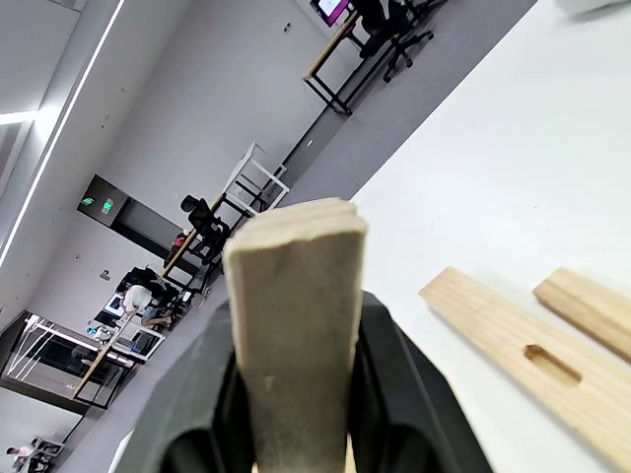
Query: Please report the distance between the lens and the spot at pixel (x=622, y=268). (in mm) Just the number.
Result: 168
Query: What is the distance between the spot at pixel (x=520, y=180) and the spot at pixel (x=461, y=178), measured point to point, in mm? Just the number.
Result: 64
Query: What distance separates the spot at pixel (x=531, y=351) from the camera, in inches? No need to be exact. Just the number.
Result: 7
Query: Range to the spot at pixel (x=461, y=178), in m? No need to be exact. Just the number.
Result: 0.32
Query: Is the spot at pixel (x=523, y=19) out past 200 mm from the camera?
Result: yes
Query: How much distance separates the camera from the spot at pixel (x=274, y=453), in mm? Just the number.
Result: 71
